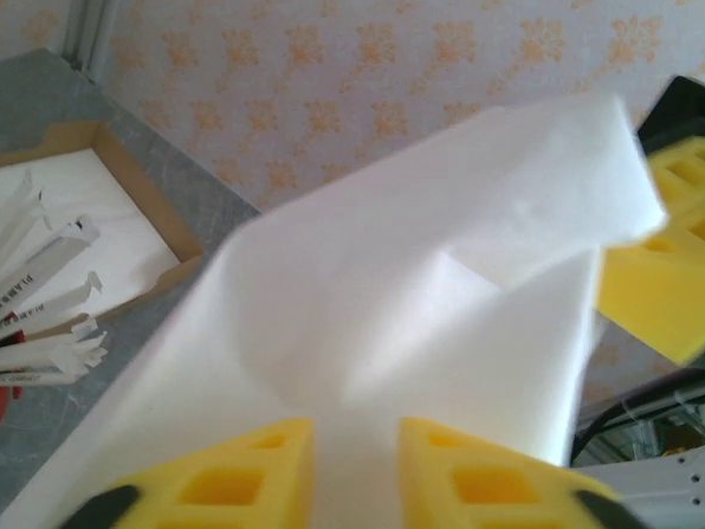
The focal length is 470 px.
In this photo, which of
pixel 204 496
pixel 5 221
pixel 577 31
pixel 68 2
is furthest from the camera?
pixel 68 2

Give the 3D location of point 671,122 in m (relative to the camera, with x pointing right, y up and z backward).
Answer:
(0.114, 0.051, -0.165)

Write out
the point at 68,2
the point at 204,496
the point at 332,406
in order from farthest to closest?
the point at 68,2 > the point at 332,406 > the point at 204,496

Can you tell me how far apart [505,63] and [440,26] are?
86mm

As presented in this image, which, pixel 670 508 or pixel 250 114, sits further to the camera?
pixel 250 114

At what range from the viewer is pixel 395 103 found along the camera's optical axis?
0.60 meters

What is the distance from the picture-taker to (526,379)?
0.10 metres

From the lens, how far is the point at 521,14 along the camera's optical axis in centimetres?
50.1

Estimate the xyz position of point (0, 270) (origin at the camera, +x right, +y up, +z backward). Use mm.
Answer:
(-242, -4, -315)

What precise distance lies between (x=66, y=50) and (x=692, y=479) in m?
0.91

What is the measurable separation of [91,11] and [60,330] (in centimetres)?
46.3

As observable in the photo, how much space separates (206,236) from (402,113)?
30.6cm

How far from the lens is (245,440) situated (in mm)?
78

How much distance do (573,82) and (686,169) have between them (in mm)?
458

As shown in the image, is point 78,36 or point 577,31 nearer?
point 577,31

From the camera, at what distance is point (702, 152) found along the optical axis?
5.30 inches

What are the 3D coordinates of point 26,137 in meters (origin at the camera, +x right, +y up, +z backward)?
(-0.387, 0.150, -0.544)

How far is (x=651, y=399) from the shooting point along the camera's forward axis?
0.73m

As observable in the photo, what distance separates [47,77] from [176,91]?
6.46 inches

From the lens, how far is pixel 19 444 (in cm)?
38.9

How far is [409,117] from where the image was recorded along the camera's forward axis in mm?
606

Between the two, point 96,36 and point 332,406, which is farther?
point 96,36

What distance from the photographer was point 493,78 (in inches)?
21.53
